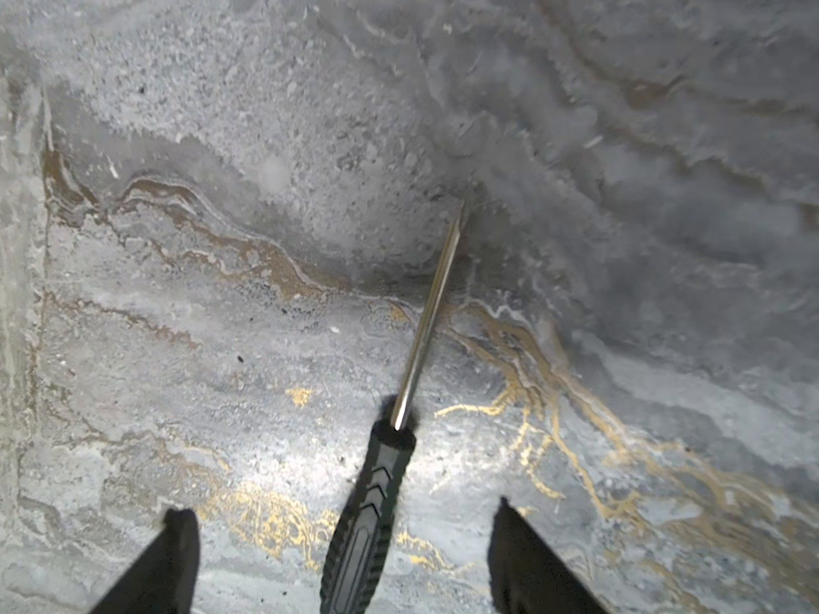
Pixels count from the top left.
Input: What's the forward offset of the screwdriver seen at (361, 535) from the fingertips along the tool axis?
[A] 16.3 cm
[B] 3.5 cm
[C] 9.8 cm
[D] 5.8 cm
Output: B
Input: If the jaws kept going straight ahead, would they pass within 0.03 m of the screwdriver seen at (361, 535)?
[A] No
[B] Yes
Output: A
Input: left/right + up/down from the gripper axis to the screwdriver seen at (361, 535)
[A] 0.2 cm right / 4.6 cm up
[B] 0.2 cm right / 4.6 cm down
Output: B
